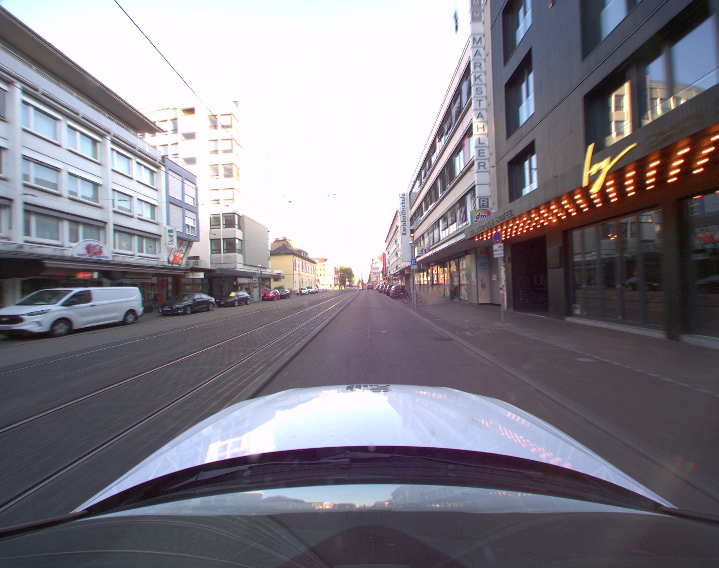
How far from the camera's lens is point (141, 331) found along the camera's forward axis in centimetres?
1130

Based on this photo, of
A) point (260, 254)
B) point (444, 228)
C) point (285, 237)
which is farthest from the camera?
point (285, 237)

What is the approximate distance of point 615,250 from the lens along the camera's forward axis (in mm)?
7262

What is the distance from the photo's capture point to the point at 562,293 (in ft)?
29.9

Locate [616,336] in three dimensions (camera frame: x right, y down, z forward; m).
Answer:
(6.21, 1.30, 6.64)

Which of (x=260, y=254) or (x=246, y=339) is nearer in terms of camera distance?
(x=246, y=339)

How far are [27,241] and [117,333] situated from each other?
785cm

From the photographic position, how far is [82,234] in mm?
16138

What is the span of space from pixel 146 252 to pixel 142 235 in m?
1.35

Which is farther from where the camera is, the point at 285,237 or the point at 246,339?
the point at 285,237

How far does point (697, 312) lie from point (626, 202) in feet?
9.53

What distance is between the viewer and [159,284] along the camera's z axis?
2426 cm

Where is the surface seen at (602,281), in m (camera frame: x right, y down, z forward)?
(6.76, -0.02, 7.66)

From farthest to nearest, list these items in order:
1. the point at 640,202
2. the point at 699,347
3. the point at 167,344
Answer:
1. the point at 167,344
2. the point at 640,202
3. the point at 699,347

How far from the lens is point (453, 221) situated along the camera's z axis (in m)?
20.1

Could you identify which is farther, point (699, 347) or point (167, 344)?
point (167, 344)

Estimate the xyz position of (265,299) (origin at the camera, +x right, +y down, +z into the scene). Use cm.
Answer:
(-1266, 210, 3442)

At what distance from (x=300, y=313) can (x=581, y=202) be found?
12.9m

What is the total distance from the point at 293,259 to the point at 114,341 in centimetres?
5165

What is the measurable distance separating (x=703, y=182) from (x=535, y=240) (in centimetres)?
593

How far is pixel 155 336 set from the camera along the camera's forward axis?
352 inches

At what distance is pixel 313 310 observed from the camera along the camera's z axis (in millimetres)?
16304

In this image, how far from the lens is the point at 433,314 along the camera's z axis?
13479mm
